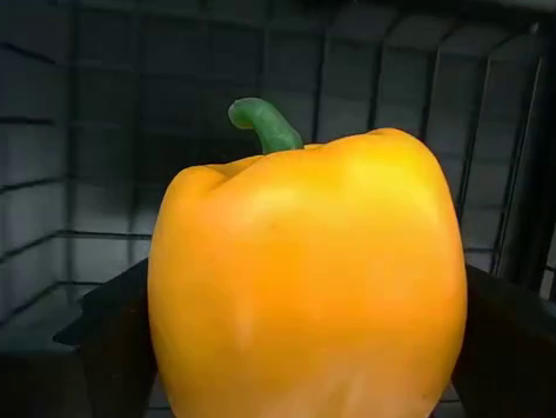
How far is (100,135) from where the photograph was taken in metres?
0.181

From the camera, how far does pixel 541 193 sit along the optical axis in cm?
22.8

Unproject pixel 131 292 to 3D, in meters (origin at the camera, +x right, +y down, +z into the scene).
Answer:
(-0.030, 0.017, 0.076)

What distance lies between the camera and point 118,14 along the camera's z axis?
0.574 feet

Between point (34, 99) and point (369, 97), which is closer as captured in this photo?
point (34, 99)

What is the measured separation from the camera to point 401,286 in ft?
0.233

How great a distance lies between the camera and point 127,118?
0.600 feet

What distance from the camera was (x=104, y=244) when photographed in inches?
7.42

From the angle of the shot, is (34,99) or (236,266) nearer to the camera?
(236,266)

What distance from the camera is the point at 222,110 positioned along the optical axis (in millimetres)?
191

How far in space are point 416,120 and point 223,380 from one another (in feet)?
0.610

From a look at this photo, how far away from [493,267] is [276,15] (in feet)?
0.631

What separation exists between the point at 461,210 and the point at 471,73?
0.253 feet

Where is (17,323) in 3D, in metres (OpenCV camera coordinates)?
(-0.131, 0.057, 0.186)

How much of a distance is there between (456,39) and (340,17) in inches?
2.68

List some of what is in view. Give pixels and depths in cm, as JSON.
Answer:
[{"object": "yellow bell pepper", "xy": [306, 279], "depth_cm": 6.8}]

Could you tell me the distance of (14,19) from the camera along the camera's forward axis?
16.6 cm

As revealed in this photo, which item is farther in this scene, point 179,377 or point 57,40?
point 57,40
